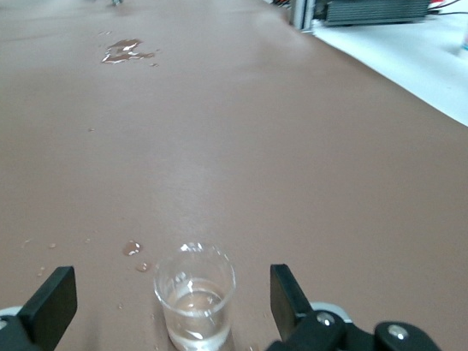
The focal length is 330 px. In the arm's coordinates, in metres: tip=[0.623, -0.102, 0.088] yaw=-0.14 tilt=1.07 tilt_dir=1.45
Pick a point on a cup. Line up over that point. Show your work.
Cup: pixel (195, 280)
Where the gripper would land: below the picture
Offset right in the picture ≈ 0.007 m
Offset up in the picture ≈ 0.057 m
Picture right, in the arm's axes = (cos(yaw), sin(yaw)) = (cos(-0.14), sin(-0.14)) = (0.990, -0.140)
Picture up, in the arm's axes = (-sin(yaw), cos(yaw)) = (0.140, 0.990)
Move = offset right × picture right + offset up × picture up = 0.007 × (0.990, -0.140) + 0.057 × (0.140, 0.990) = (0.015, 0.055) m
Goal = tip + move = (0.623, -0.102) + (0.015, 0.055) = (0.638, -0.047) m
Length of the move = √(0.015² + 0.055²) = 0.057 m
Already lined up (within 0.02 m)? 0.057 ≥ 0.02, so no
